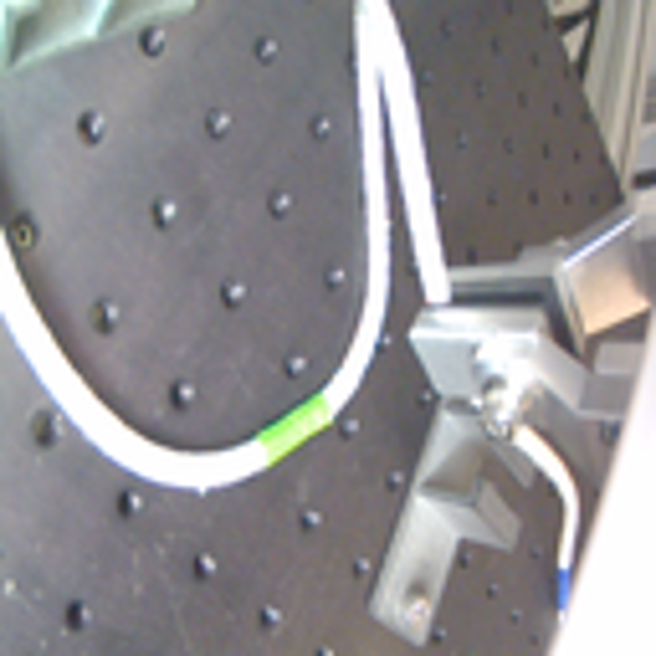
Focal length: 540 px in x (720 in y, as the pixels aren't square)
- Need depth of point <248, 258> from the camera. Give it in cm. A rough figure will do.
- It's 14 centimetres away.
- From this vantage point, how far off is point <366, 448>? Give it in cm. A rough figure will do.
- The depth is 16 centimetres.
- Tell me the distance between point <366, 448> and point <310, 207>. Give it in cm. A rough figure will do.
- About 6 centimetres apart.
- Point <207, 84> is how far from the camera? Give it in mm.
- 134 millimetres or so.
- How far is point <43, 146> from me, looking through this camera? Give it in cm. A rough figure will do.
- Depth: 11 centimetres.
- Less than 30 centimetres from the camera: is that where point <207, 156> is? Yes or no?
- yes
